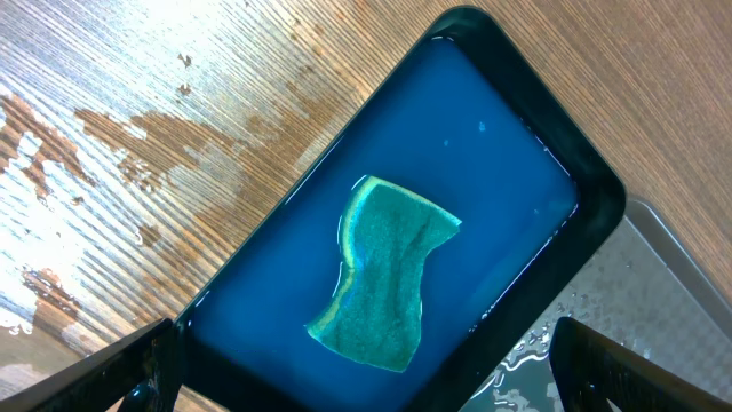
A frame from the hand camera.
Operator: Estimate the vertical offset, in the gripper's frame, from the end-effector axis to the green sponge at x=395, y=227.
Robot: 39 millimetres down
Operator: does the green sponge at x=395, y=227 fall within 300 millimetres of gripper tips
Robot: yes
